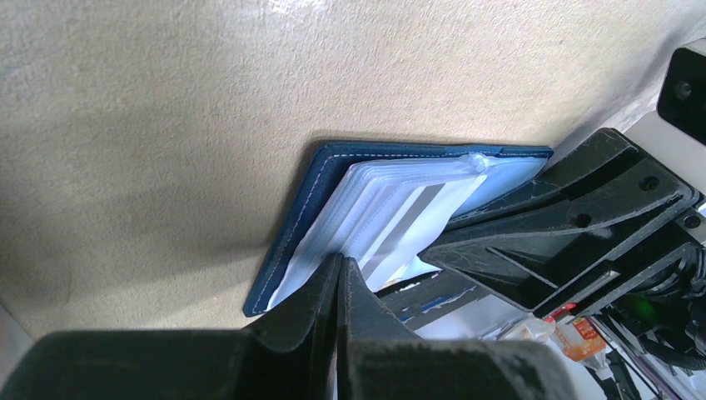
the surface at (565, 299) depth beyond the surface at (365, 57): 10 cm.
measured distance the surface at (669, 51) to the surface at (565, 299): 15 cm.
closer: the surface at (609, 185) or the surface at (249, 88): The surface at (249, 88).
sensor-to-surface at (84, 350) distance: 3 cm.
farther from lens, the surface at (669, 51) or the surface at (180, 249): The surface at (669, 51).
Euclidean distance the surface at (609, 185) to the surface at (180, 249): 19 cm.
